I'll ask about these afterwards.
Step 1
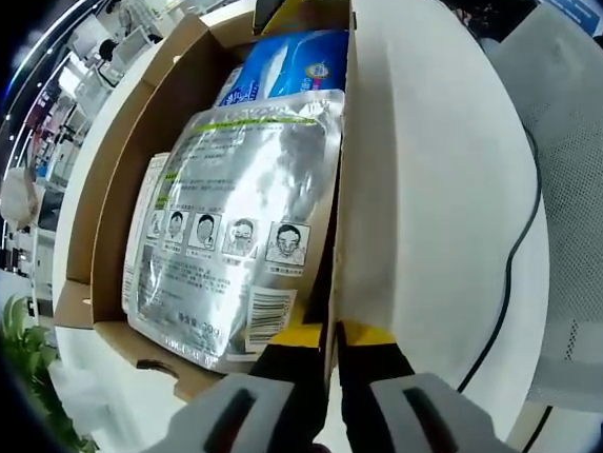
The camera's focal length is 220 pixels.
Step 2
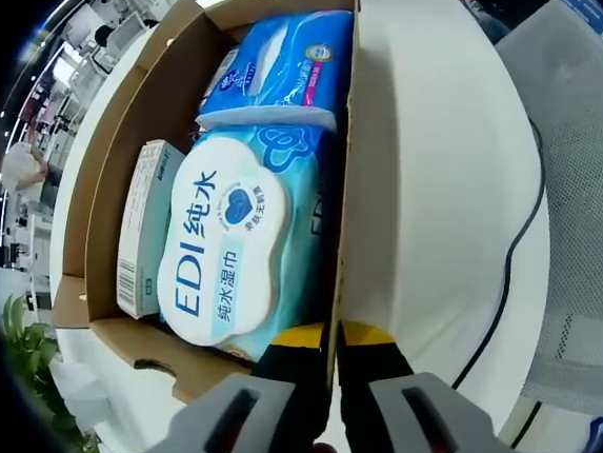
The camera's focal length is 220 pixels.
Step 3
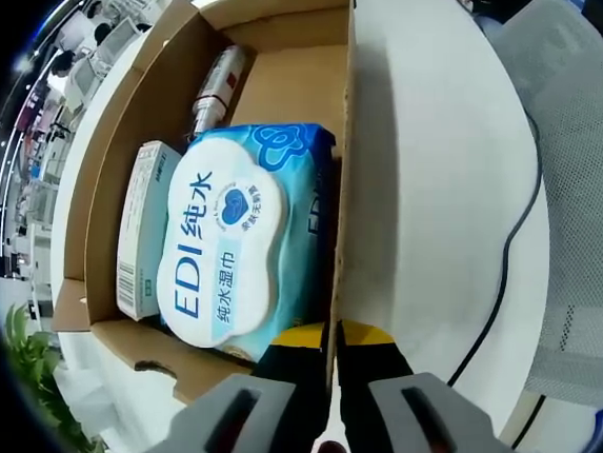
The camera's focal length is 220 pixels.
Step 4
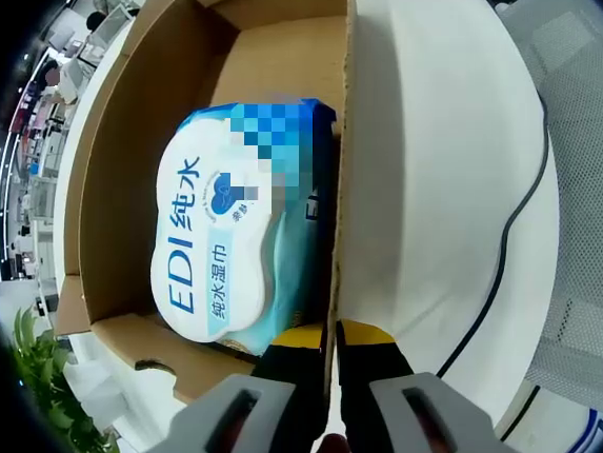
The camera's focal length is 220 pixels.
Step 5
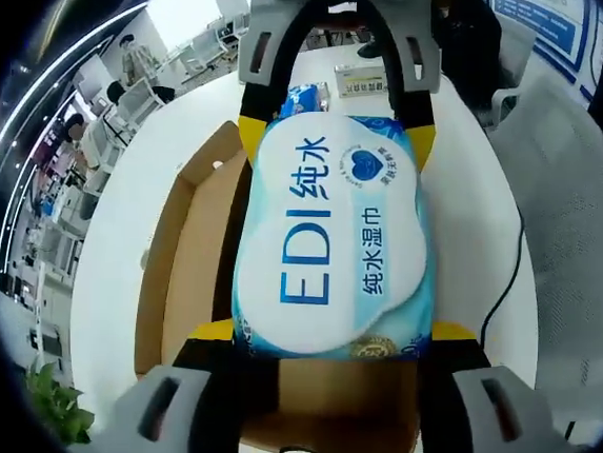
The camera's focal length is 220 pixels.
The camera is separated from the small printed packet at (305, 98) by 307 mm.
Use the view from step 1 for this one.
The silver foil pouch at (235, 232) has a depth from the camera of 97 mm.
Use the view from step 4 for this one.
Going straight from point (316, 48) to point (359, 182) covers 125 mm.
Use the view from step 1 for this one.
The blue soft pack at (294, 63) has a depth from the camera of 126 mm.
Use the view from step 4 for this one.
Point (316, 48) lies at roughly 142 mm from the camera.
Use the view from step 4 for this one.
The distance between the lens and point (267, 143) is 89 mm.
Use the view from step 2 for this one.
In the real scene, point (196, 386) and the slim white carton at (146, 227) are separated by 93 mm, point to point.
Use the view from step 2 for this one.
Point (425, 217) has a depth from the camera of 131 mm.
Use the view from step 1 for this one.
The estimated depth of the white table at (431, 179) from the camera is 141 mm.
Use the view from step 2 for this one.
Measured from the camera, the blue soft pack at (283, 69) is 110 mm away.
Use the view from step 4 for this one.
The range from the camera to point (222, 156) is 89 mm.
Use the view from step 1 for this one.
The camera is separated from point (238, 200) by 101 mm.
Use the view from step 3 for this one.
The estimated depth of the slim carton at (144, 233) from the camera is 112 mm.
